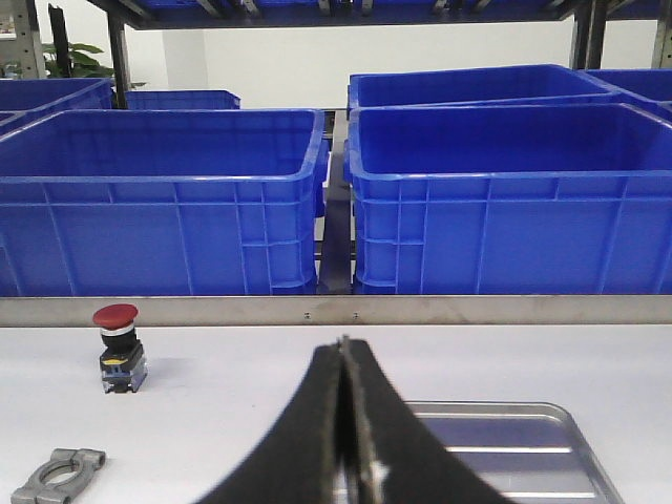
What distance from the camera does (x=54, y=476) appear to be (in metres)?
0.38

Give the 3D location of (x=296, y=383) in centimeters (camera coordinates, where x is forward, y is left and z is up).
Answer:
(48.8, 3.4, -13.5)

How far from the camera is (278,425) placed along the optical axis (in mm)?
81

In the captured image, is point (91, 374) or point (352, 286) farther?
point (352, 286)

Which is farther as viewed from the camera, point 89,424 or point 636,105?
point 636,105

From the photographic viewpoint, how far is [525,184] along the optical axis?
0.53 m

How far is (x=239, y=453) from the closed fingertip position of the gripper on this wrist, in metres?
0.32

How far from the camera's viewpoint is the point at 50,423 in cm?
44.2

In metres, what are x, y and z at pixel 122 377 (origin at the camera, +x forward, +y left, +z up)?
(0.473, 0.191, -0.125)

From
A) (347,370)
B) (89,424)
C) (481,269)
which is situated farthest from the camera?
(481,269)

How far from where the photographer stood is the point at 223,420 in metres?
0.44

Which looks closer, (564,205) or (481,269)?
(564,205)

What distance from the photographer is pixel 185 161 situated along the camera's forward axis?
0.84 meters

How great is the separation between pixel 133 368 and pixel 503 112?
620mm

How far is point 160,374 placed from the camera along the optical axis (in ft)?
1.67

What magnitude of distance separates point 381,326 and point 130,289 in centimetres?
29.5

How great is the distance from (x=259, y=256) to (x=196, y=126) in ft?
1.12

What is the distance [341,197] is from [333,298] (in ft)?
0.97

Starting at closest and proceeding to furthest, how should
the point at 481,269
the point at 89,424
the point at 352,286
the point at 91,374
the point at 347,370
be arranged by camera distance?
the point at 347,370 < the point at 89,424 < the point at 91,374 < the point at 481,269 < the point at 352,286

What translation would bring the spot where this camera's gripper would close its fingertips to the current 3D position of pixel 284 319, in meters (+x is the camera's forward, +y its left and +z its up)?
(0.482, 0.059, -0.060)

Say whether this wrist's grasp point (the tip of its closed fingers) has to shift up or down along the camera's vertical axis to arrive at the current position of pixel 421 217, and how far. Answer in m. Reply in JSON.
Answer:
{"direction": "up", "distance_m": 0.055}

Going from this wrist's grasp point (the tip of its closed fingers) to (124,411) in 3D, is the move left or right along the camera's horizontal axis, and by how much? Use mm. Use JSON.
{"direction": "left", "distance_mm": 185}

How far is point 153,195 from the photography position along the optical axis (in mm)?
549

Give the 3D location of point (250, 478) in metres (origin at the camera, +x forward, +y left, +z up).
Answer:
(0.067, 0.011, -0.031)

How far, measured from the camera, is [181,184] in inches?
21.23

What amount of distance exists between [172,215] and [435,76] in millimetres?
693

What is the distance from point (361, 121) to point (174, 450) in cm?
54.8
